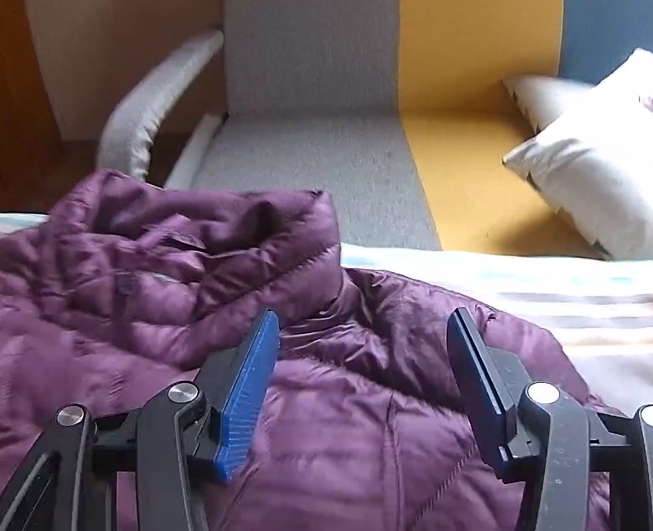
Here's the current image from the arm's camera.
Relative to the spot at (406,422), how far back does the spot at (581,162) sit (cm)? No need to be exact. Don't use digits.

Twenty-eight centimetres.

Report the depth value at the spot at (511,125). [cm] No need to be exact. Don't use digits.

Seventy-one centimetres.

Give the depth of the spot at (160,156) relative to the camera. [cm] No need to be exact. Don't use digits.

One hundred fourteen centimetres.

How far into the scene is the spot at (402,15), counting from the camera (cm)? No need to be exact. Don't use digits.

Sixty-six centimetres.

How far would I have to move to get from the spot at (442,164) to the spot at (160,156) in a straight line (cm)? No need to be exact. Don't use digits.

Ninety centimetres.

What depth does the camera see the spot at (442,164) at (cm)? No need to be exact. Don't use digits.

Sixty-two centimetres.

